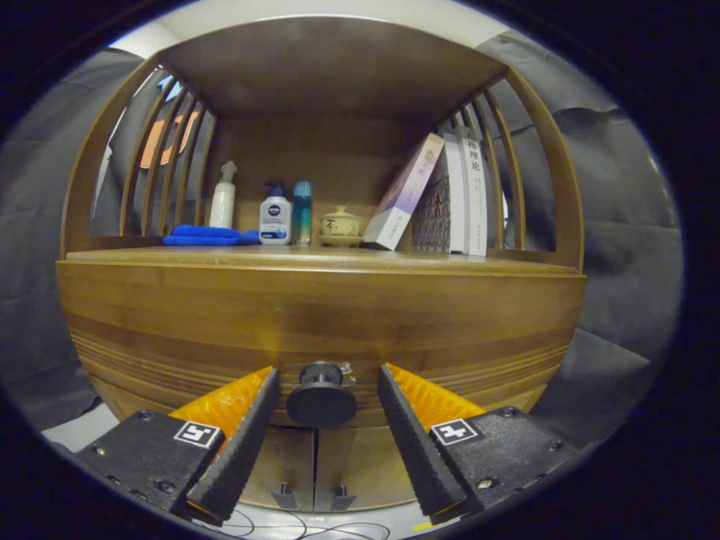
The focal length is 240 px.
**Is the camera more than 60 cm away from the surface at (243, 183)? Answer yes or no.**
no

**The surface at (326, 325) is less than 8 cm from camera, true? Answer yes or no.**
no

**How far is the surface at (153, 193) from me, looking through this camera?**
24.2 cm

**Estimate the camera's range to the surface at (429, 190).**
42.3 cm

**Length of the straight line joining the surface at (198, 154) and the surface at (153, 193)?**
20.4 cm

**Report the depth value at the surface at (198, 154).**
37.2 cm

